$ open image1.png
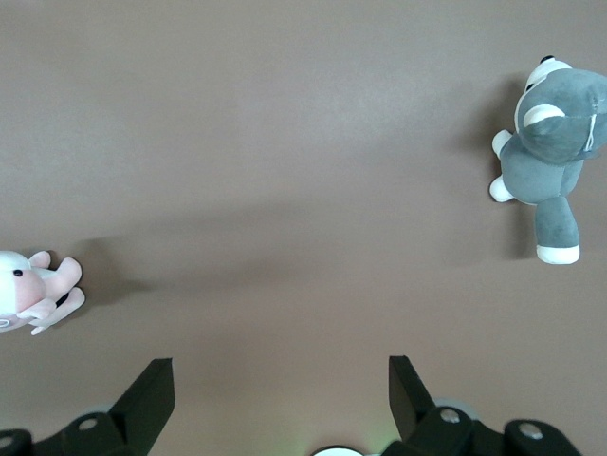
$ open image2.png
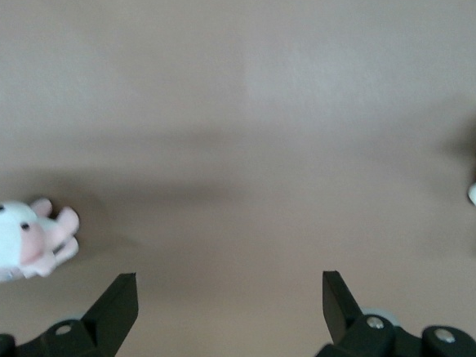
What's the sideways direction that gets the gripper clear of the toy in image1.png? left
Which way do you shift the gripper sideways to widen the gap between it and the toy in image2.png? right
